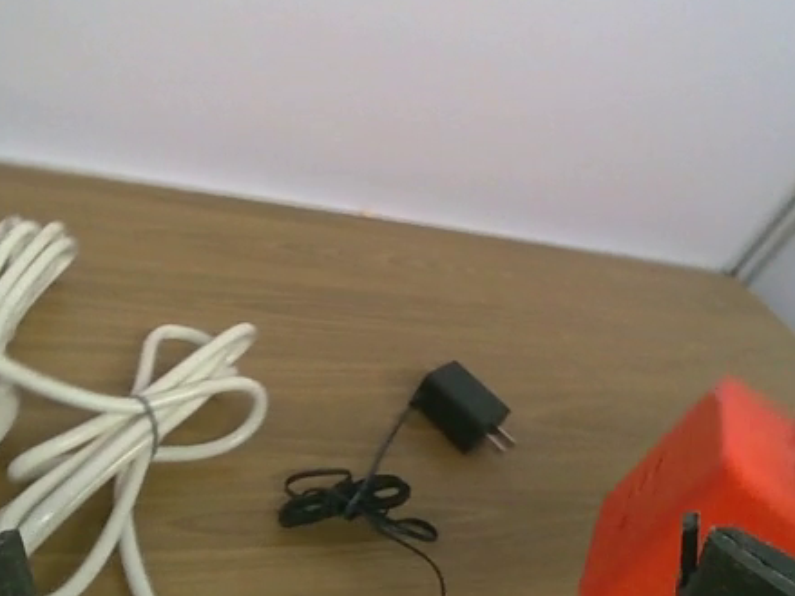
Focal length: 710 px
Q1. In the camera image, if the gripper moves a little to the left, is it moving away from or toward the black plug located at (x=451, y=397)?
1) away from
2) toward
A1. 1

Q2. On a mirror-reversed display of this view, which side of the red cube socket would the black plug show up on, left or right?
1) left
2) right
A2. 2

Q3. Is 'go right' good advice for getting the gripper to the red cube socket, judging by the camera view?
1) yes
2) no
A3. 1

